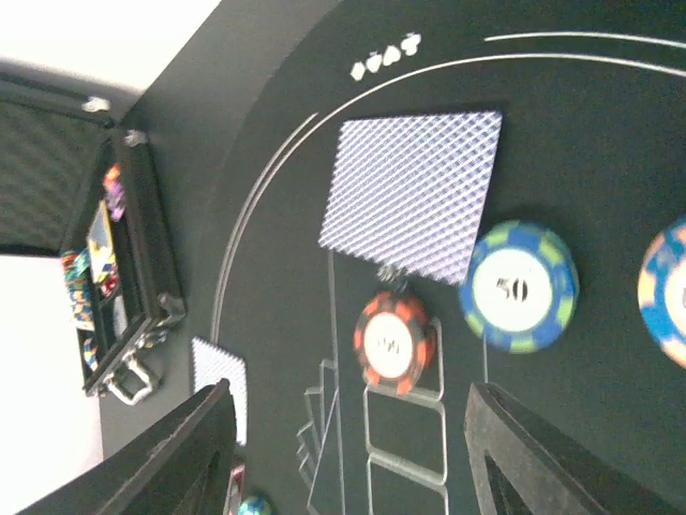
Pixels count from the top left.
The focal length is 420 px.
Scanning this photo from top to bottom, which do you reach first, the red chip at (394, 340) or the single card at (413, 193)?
the single card
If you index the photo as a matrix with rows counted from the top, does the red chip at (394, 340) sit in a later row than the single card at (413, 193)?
yes
